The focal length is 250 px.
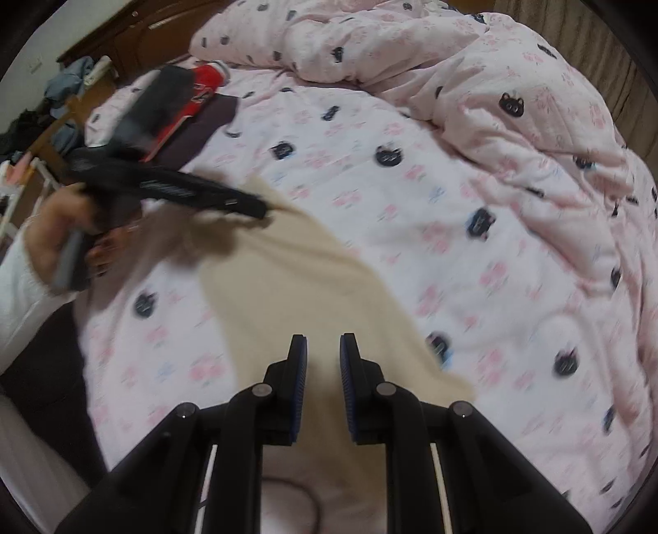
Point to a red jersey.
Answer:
(205, 82)

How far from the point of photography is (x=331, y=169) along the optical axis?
1.051 feet

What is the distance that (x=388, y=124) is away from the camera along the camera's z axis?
12.91 inches

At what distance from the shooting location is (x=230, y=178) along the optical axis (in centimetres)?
33.5

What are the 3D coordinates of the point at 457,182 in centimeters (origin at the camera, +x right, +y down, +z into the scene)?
(17.1, -11.8, 27.2)

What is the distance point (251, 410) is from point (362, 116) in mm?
420

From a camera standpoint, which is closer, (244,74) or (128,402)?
(128,402)

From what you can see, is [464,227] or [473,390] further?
[464,227]

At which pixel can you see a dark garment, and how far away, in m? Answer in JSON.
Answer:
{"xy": [197, 131], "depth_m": 0.337}

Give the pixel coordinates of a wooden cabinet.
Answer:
[123, 37]

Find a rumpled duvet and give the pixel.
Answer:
(513, 102)

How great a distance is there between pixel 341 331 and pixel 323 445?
11.3cm

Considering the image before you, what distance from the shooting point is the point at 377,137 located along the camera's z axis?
318 mm

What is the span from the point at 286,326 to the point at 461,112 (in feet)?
1.05

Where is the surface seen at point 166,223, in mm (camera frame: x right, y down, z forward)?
(-218, -74, 301)

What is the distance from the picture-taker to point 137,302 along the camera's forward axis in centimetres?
24.9

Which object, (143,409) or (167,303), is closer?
(143,409)

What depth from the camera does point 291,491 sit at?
17.0 cm

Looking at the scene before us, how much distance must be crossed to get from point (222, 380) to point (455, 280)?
25.2 centimetres

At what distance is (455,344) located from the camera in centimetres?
22.3

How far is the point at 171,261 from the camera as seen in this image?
27.4 centimetres
